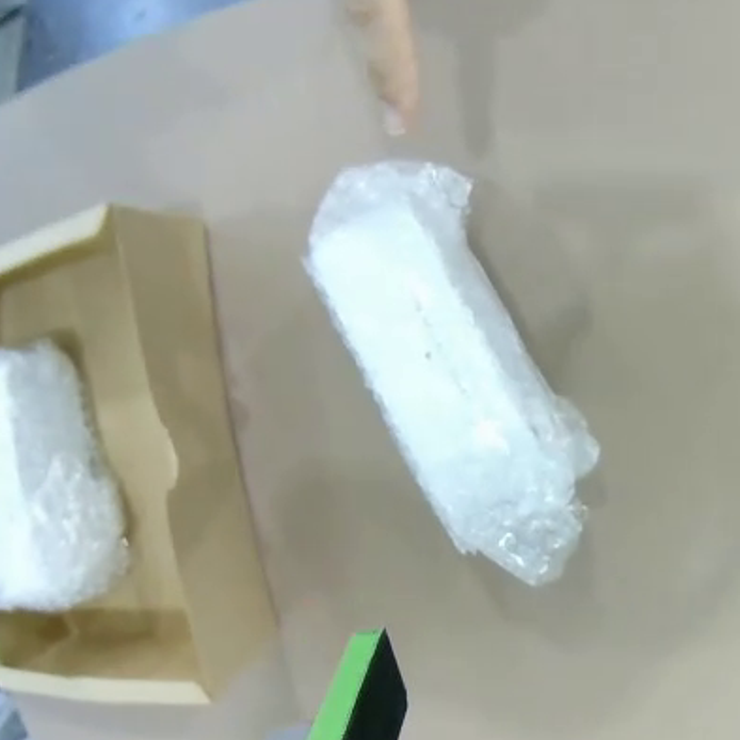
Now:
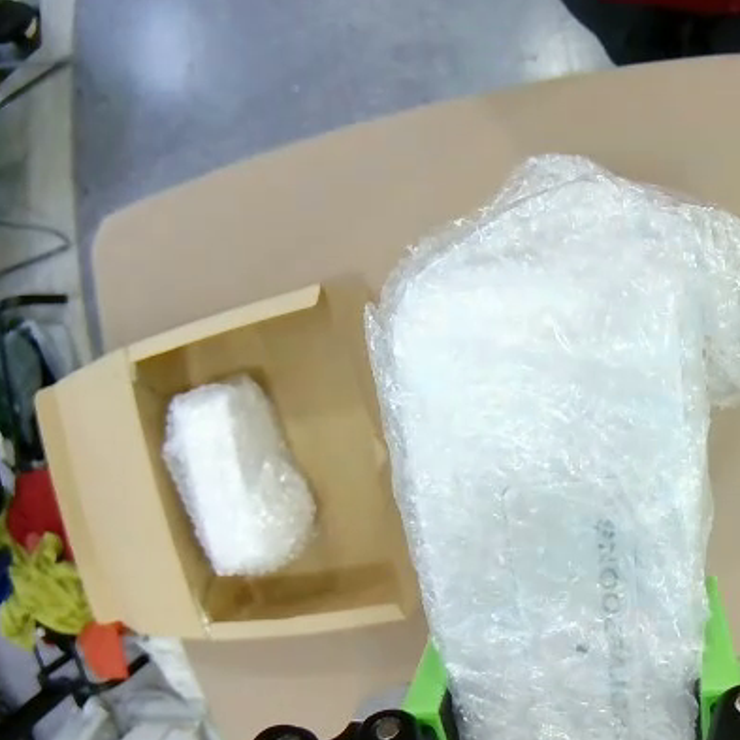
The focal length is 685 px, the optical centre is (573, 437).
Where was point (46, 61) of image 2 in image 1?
[3, 7]
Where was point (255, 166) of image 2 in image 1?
[97, 67]
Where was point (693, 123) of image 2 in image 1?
[679, 5]
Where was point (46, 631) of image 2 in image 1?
out of view
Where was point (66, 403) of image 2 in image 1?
out of view
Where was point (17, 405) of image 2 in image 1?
out of view
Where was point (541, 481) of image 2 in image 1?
moved
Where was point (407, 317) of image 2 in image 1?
moved
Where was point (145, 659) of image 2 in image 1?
hidden
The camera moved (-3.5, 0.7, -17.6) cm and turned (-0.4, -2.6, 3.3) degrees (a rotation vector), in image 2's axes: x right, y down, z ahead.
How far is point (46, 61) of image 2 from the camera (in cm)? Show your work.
Match in image 1: (3, 7)
Lens distortion: too large to triangulate
Estimated depth: about 132.6 cm
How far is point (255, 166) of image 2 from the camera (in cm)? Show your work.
Match in image 1: (97, 67)
Lens distortion: too large to triangulate
Estimated depth: about 50.2 cm
